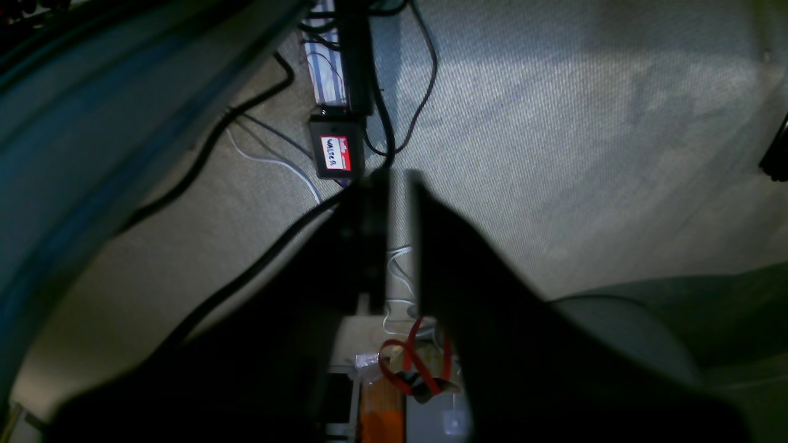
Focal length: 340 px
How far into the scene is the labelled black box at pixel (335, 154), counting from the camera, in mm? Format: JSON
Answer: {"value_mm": 683}
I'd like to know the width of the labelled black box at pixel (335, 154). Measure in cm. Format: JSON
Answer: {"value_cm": 10.3}
